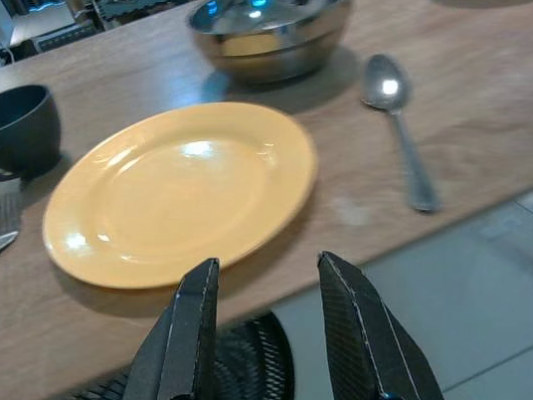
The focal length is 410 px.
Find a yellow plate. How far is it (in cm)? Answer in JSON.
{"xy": [179, 192], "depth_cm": 31.2}
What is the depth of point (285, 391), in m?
0.509
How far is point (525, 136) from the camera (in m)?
0.273
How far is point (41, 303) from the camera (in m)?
0.265
